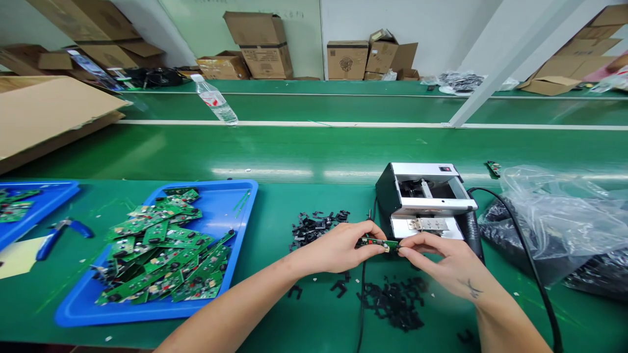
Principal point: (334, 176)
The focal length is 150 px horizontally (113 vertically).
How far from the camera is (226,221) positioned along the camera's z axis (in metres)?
0.380

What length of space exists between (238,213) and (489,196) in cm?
67.4

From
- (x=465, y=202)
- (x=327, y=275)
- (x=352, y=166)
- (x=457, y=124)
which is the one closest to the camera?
(x=465, y=202)

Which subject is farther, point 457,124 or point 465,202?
point 457,124

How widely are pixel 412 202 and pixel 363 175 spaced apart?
24.1 centimetres

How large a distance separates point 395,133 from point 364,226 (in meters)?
0.581

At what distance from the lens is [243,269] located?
1.032 feet

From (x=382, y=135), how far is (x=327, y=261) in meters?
0.619

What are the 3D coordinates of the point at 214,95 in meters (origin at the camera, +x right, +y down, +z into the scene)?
(-0.456, -0.408, 0.584)

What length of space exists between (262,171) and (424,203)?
0.462 m

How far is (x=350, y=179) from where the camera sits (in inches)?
18.68

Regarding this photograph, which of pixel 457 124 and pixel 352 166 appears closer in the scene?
pixel 352 166

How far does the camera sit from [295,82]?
3.648 ft

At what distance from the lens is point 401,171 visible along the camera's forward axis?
0.993 ft

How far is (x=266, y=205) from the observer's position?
414 mm

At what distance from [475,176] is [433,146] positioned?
0.647 feet

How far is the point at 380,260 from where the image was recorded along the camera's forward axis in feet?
1.055

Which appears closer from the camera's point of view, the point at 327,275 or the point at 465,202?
the point at 465,202

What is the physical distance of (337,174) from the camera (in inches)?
19.16

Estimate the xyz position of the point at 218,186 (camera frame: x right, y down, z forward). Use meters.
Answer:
(-0.330, 0.038, 0.438)

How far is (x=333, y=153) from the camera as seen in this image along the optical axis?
571 mm

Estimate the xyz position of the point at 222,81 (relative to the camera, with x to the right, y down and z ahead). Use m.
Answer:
(-0.926, -1.030, 1.263)

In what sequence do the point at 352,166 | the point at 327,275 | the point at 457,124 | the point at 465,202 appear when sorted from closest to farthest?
the point at 465,202
the point at 327,275
the point at 352,166
the point at 457,124
